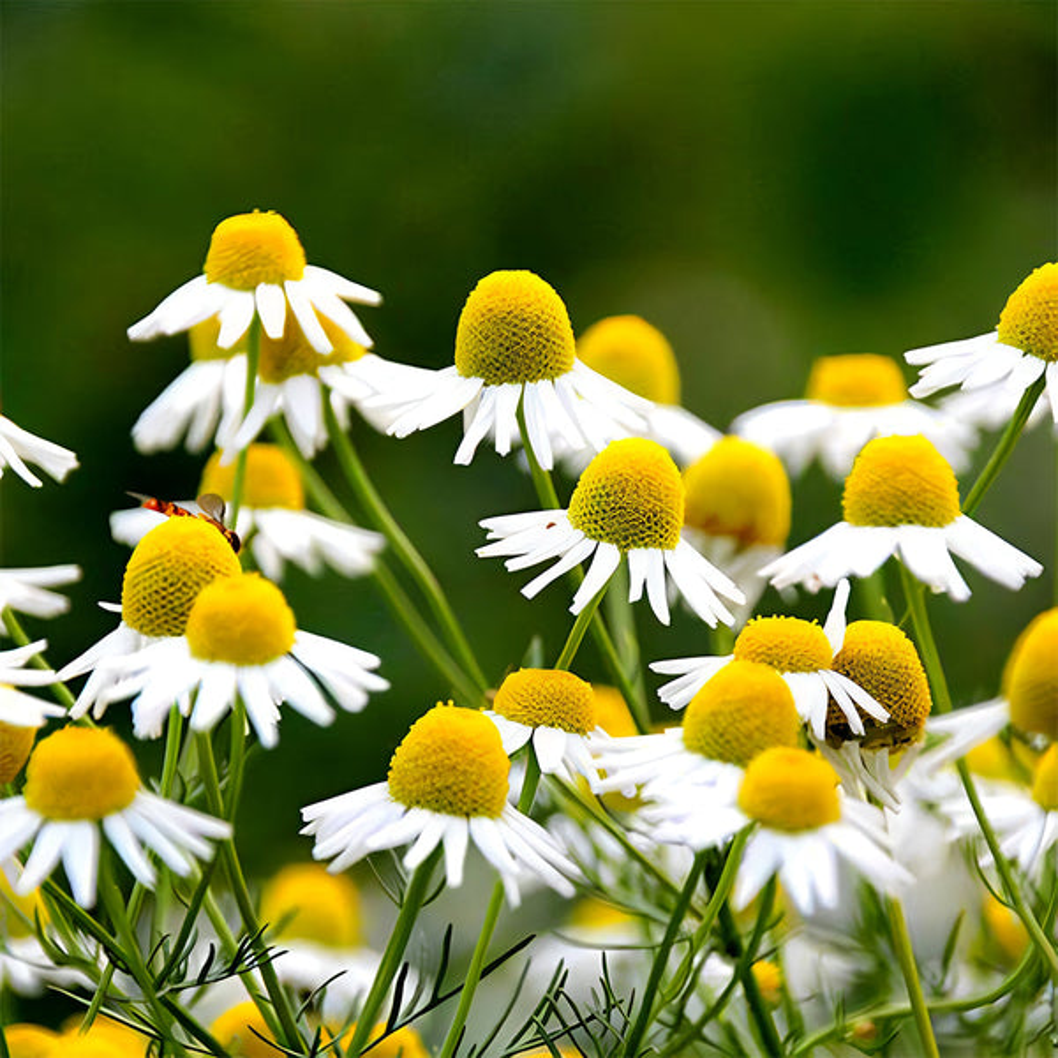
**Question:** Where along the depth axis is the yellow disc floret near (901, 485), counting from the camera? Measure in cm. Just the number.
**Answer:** 19.0

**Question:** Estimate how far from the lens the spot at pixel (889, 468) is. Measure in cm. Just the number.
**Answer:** 19.2

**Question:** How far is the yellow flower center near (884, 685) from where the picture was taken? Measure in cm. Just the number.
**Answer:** 17.6

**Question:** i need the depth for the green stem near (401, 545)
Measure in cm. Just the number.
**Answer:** 19.9

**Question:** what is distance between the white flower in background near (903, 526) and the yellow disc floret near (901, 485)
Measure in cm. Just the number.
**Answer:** 0.3

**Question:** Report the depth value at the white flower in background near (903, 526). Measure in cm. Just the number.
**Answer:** 19.0

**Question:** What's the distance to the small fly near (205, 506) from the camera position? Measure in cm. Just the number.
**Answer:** 20.1

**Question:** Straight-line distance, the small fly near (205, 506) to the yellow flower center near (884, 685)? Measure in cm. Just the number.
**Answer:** 5.9

